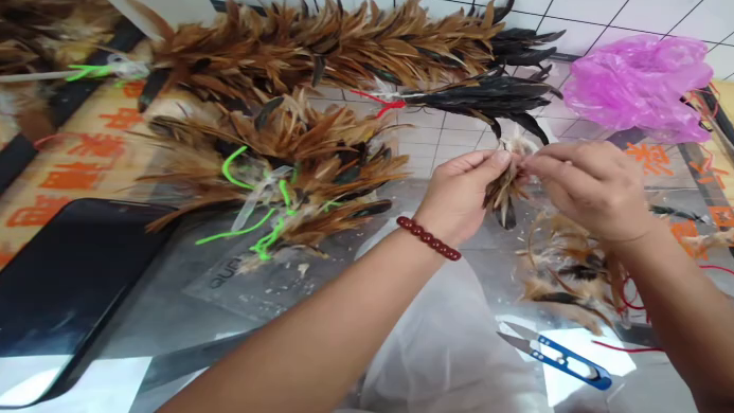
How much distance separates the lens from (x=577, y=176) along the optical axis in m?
0.206

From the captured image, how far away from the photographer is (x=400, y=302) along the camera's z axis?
0.904 feet

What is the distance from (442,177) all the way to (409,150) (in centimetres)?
60.2

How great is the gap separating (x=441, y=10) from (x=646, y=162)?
14.64 inches

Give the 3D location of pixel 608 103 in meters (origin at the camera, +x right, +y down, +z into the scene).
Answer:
(0.286, -0.162, 0.325)

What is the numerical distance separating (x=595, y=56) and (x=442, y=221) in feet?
1.210

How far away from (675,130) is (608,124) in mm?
88

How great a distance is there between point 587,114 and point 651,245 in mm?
247

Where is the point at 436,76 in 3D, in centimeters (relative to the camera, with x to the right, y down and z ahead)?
(7.6, -21.0, 38.4)

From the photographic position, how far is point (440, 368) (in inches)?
16.51

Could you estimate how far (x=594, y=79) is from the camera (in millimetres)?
313

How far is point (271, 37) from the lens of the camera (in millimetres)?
354

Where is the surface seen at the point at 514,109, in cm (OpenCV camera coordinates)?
(16.1, -14.4, 34.2)

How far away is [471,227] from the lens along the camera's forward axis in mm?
284

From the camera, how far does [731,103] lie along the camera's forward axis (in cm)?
38.2

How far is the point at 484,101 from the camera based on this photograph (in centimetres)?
32.5

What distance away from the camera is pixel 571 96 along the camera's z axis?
0.354 metres
